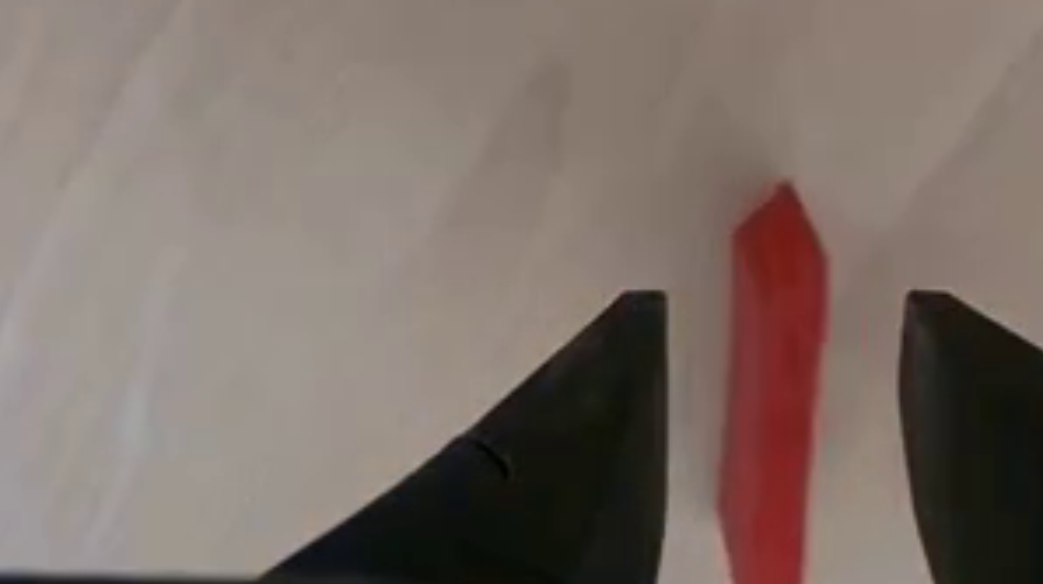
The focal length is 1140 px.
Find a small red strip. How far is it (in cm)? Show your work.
Position in the image: (768, 393)
Endpoints: (725, 401), (816, 406)
Size in pixels = √((816 - 725)² + (406 - 401)²) = 91 px
Actual size ≈ 1.1 cm
Depth = focal length × actual size / size in pixels = 1140 × 1.1 / 91 = 13.8 cm
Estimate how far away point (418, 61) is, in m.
0.127
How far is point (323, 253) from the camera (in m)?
0.133
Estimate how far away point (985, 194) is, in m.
0.140
